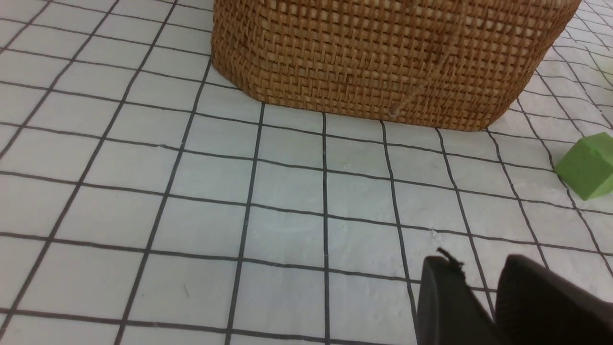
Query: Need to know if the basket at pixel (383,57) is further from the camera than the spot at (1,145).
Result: Yes
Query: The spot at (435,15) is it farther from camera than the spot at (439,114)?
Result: No
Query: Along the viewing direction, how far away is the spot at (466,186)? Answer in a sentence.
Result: The z-distance from the camera to the spot at (466,186) is 312 mm.
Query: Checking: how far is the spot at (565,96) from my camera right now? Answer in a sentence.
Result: The distance from the camera to the spot at (565,96) is 442 mm.
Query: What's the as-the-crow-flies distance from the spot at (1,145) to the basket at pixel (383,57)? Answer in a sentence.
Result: Taking depth into account, the spot at (1,145) and the basket at pixel (383,57) are 249 mm apart.
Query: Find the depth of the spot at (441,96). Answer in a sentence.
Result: Looking through the camera, the spot at (441,96) is about 335 mm away.
